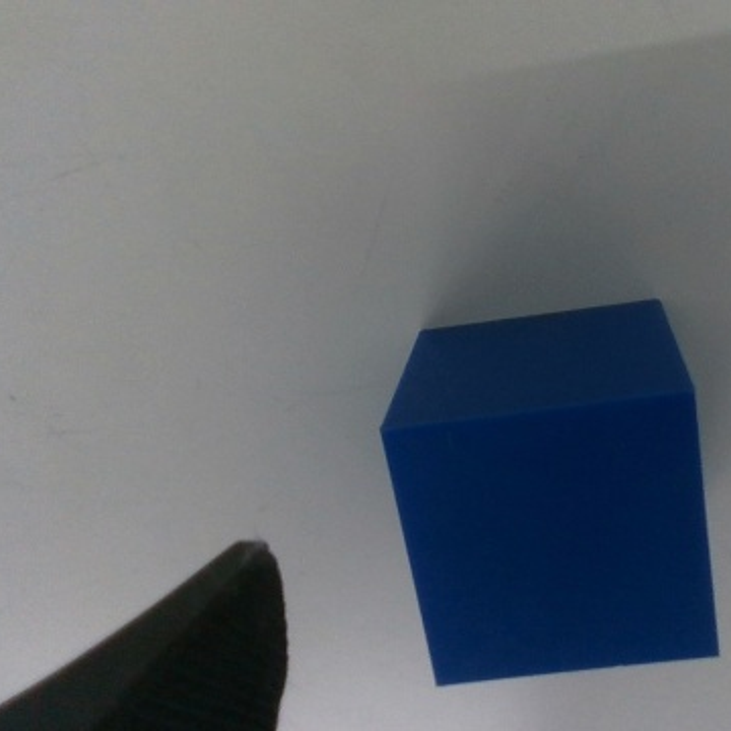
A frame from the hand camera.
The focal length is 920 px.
Jaw opening for the deep-blue cube?
0.047 m
Find the depth of the deep-blue cube.
0.138 m
